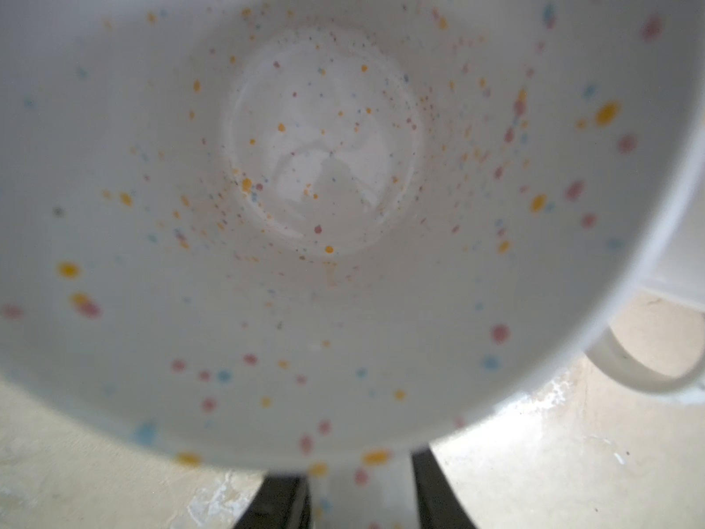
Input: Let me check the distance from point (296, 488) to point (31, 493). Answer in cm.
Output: About 16.7 cm
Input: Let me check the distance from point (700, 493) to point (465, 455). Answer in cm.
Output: About 14.3 cm
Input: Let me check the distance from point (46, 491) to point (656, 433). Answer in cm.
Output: About 30.4 cm
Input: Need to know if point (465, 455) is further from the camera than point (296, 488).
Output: Yes
